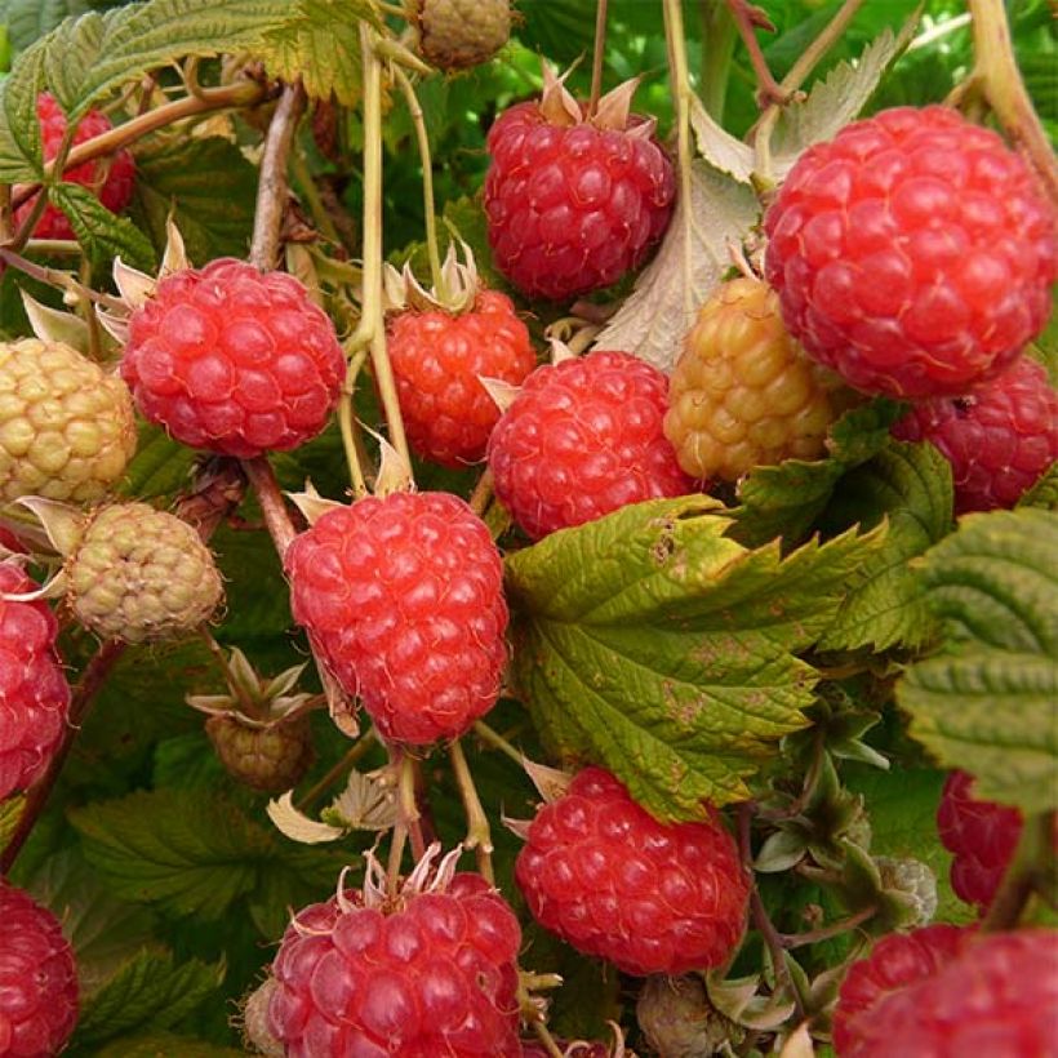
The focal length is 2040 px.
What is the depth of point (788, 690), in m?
0.176
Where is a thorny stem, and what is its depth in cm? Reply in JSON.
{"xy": [373, 239], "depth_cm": 21.0}
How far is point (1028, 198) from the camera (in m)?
0.159
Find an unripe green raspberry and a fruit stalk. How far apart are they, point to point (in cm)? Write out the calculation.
Unripe green raspberry: at (747, 389), depth ≈ 17.5 cm
Fruit stalk: at (275, 177), depth ≈ 22.7 cm
Difference in the image plane ≈ 5.4 cm
Depth difference = 22.7 - 17.5 = 5.2 cm
Straight-line distance = √(difference in the image plane² + depth difference²) = √(5.4² + 5.2²) = 7.5 cm
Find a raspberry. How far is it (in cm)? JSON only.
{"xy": [405, 609], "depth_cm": 17.8}
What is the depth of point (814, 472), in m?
0.175
